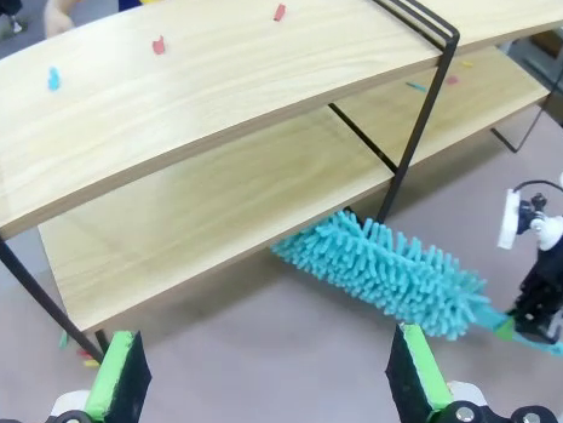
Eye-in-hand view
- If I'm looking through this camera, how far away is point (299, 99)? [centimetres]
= 33.0
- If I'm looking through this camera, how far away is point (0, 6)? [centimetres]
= 201.7
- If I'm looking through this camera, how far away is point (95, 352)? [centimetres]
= 43.2
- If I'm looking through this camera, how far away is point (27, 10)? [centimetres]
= 236.3
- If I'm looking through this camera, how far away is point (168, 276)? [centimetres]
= 43.7
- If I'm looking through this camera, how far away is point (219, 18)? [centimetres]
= 39.0
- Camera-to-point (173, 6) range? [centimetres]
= 40.3
